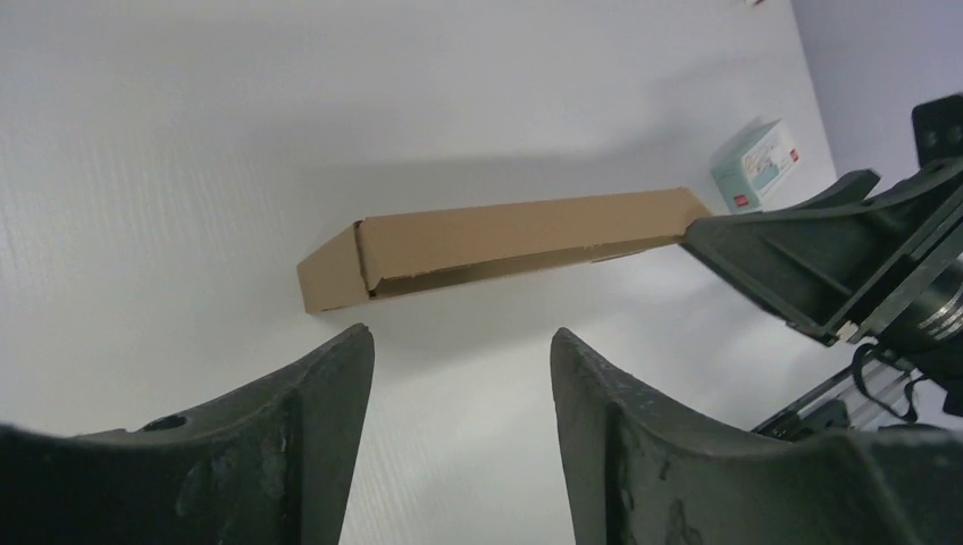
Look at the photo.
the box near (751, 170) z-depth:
49 centimeters
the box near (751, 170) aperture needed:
6 centimeters
